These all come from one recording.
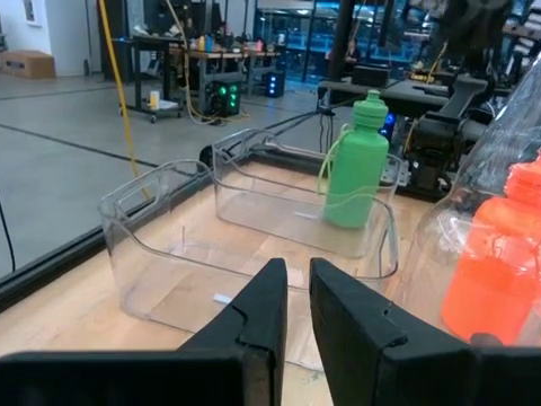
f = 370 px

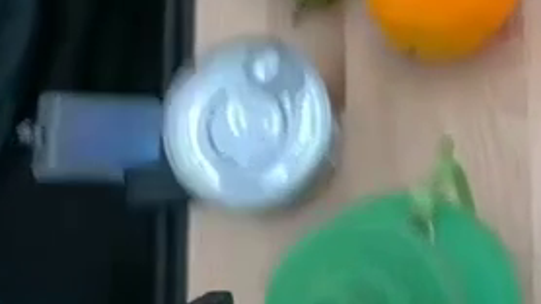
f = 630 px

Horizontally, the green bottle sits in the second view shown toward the right.
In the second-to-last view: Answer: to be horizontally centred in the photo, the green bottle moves left.
